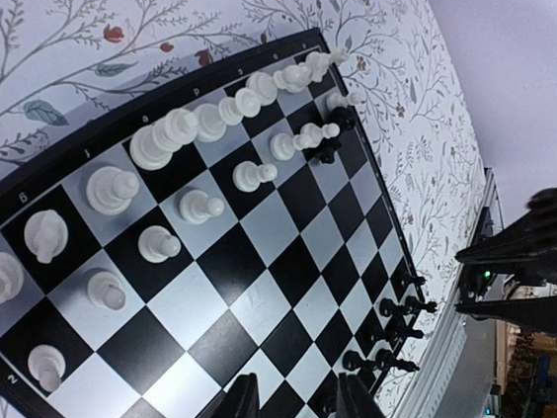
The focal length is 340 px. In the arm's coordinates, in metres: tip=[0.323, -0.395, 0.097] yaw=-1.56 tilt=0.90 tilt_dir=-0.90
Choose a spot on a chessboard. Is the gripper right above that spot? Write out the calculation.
Chessboard: at (271, 289)
Where the gripper would land: (186, 333)
Error right in the image ~ 0.053 m
Error up in the image ~ 0.017 m
Image right, in the arm's axes = (cos(yaw), sin(yaw)) = (cos(-1.56), sin(-1.56)) = (0.011, -1.000)
Image up, in the arm's axes = (-sin(yaw), cos(yaw)) = (1.000, 0.011)
Move = error right * image right + error up * image up = 0.053 * (0.011, -1.000) + 0.017 * (1.000, 0.011) = (0.018, -0.053) m
Goal = tip + move = (0.323, -0.395) + (0.018, -0.053) = (0.341, -0.448) m
Distance to move = sqrt(0.018**2 + (-0.053)**2) = 0.056 m
Lined up (within 0.02 m)? 0.056 >= 0.02, so no
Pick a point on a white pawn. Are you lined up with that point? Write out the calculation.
White pawn: at (198, 207)
Where the gripper would land: (186, 333)
Error right in the image ~ 0.002 m
Error up in the image ~ 0.059 m
Image right, in the arm's axes = (cos(yaw), sin(yaw)) = (cos(-1.56), sin(-1.56)) = (0.011, -1.000)
Image up, in the arm's axes = (-sin(yaw), cos(yaw)) = (1.000, 0.011)
Move = error right * image right + error up * image up = 0.002 * (0.011, -1.000) + 0.059 * (1.000, 0.011) = (0.059, -0.001) m
Goal = tip + move = (0.323, -0.395) + (0.059, -0.001) = (0.382, -0.396) m
Distance to move = sqrt(0.059**2 + (-0.001)**2) = 0.059 m
Lined up (within 0.02 m)? 0.059 >= 0.02, so no
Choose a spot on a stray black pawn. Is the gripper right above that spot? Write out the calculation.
Stray black pawn: at (386, 360)
Where the gripper would land: (186, 333)
Error right in the image ~ 0.170 m
Error up in the image ~ -0.058 m
Image right, in the arm's axes = (cos(yaw), sin(yaw)) = (cos(-1.56), sin(-1.56)) = (0.011, -1.000)
Image up, in the arm's axes = (-sin(yaw), cos(yaw)) = (1.000, 0.011)
Move = error right * image right + error up * image up = 0.170 * (0.011, -1.000) + (-0.058) * (1.000, 0.011) = (-0.056, -0.171) m
Goal = tip + move = (0.323, -0.395) + (-0.056, -0.171) = (0.267, -0.566) m
Distance to move = sqrt((-0.056)**2 + (-0.171)**2) = 0.180 m
Lined up (within 0.02 m)? 0.180 >= 0.02, so no
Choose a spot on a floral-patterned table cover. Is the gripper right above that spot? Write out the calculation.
Floral-patterned table cover: at (73, 51)
Where the gripper would land: (186, 333)
Error right in the image ~ -0.061 m
Error up in the image ~ 0.133 m
Image right, in the arm's axes = (cos(yaw), sin(yaw)) = (cos(-1.56), sin(-1.56)) = (0.011, -1.000)
Image up, in the arm's axes = (-sin(yaw), cos(yaw)) = (1.000, 0.011)
Move = error right * image right + error up * image up = -0.061 * (0.011, -1.000) + 0.133 * (1.000, 0.011) = (0.132, 0.062) m
Goal = tip + move = (0.323, -0.395) + (0.132, 0.062) = (0.455, -0.333) m
Distance to move = sqrt(0.132**2 + 0.062**2) = 0.146 m
Lined up (within 0.02 m)? 0.146 >= 0.02, so no
